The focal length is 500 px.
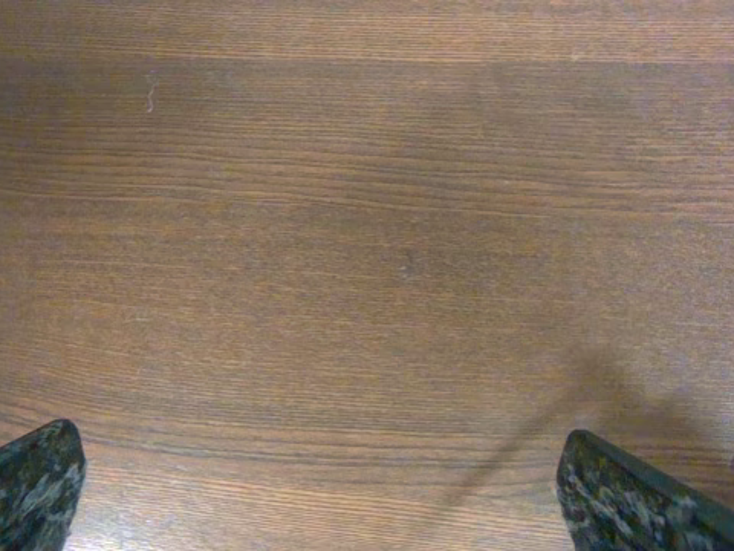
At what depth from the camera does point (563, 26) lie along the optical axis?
1.114 feet

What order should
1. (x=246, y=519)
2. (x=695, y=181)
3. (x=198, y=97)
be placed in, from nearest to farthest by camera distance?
(x=246, y=519) < (x=695, y=181) < (x=198, y=97)

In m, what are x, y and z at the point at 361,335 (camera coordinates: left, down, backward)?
(0.004, 0.038, -0.311)

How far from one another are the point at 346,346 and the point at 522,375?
0.351ft

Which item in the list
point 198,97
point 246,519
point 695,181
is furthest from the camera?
point 198,97

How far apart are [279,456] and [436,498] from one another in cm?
9.7

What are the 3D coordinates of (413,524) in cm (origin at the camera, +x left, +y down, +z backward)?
(-2.7, 14.6, -29.3)

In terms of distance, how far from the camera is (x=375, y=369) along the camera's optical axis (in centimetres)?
30.8

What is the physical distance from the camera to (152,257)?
1.065 ft

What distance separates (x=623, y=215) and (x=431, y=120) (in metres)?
0.13

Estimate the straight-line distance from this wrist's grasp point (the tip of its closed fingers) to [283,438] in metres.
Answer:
0.22

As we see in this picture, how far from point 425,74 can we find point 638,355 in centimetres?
22.2

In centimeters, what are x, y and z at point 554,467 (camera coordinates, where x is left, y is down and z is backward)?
(-10.8, 11.2, -29.5)

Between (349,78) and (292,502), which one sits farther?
(349,78)

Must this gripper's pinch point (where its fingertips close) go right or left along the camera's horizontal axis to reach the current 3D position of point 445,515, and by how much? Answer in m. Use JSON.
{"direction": "right", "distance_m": 0.054}

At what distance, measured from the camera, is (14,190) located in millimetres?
337

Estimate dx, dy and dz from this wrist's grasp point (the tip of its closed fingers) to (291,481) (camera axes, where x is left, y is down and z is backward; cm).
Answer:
(3.8, 9.1, -20.4)

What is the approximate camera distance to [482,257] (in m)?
0.32

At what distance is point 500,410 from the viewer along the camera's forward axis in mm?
301

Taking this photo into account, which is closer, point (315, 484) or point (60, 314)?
point (315, 484)

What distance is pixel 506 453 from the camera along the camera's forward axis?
29.7 centimetres

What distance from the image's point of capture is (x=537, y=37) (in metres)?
0.34

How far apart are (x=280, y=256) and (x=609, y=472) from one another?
260mm

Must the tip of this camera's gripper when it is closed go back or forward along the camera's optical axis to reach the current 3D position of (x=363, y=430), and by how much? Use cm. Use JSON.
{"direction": "forward", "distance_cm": 20.7}

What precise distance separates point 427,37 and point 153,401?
0.30 metres

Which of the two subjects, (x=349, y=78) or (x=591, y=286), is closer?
(x=591, y=286)

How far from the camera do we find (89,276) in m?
0.32
